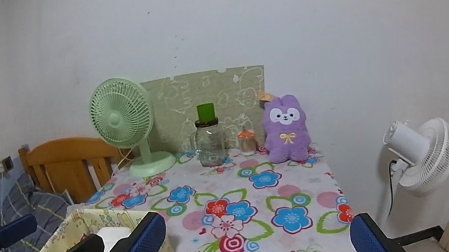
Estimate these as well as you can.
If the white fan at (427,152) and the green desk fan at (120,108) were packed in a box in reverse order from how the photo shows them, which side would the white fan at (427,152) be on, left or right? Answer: left
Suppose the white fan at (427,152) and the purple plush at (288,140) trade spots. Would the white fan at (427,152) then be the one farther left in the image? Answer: yes
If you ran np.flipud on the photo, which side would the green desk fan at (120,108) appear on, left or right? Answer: left
